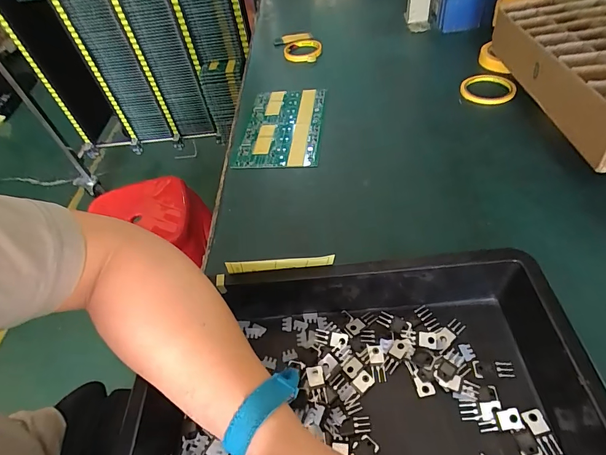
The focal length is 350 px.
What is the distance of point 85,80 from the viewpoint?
139.0cm

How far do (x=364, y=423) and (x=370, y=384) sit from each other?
3.5cm

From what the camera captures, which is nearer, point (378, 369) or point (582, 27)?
point (378, 369)

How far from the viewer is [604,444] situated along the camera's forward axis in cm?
28.8

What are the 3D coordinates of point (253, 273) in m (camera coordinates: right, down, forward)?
(-0.051, 0.047, 0.363)

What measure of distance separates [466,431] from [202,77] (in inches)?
51.32

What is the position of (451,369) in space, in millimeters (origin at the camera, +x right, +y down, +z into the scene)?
(140, 135, 332)

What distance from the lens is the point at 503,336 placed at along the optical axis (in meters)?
0.350

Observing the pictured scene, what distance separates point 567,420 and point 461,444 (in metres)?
0.091

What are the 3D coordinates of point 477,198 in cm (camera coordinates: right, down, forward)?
(24.9, -4.1, 50.1)

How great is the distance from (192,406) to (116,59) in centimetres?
142.8

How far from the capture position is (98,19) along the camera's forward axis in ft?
4.040

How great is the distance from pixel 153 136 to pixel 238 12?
641mm

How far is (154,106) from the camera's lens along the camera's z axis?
1392mm

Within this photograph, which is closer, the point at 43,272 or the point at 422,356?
the point at 43,272

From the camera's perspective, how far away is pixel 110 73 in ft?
4.409

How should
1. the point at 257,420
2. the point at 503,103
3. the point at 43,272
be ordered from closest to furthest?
the point at 257,420 → the point at 43,272 → the point at 503,103

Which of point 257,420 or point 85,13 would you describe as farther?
point 85,13

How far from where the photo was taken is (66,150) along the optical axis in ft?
5.056

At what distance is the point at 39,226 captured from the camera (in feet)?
0.848

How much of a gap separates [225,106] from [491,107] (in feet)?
3.220

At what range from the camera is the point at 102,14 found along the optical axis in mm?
1213

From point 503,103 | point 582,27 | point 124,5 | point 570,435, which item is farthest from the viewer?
point 124,5
